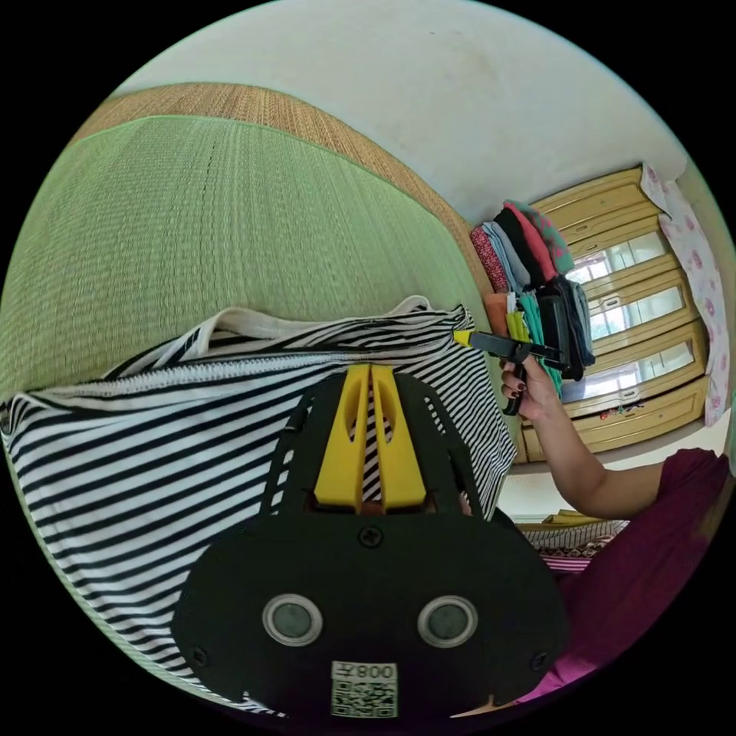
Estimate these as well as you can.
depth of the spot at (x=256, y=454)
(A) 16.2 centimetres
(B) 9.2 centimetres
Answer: A
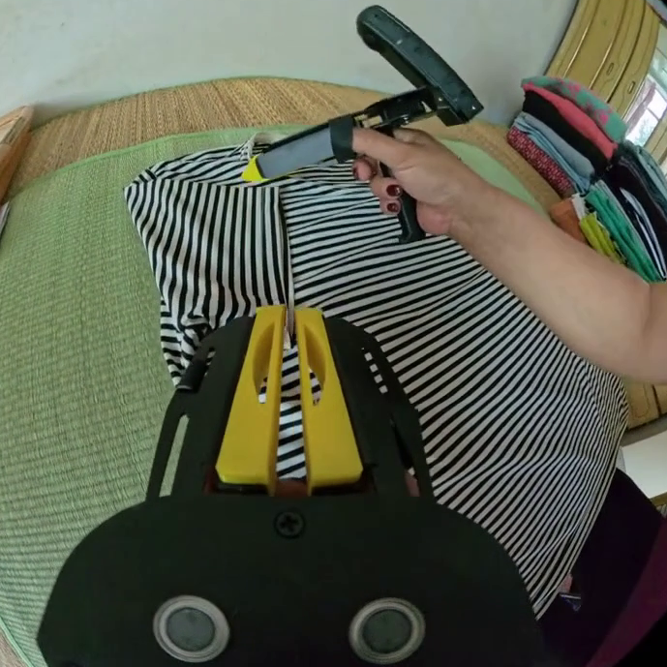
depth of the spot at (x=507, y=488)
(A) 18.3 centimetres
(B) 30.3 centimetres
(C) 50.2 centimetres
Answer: B
